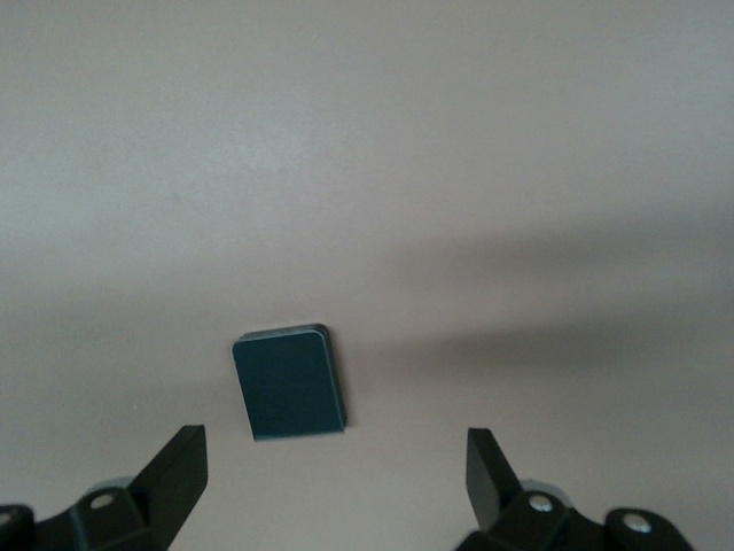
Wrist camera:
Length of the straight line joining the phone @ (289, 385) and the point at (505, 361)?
~159mm
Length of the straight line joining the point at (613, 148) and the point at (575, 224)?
~53mm
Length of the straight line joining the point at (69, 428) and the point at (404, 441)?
~286mm
